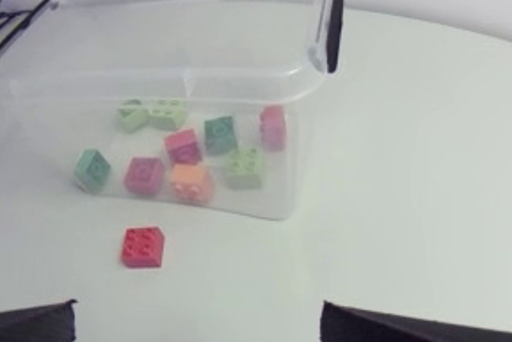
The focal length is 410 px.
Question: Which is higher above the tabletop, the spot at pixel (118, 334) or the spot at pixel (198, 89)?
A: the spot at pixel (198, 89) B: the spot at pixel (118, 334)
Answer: A: the spot at pixel (198, 89)

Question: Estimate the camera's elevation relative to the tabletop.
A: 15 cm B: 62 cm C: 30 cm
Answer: C: 30 cm

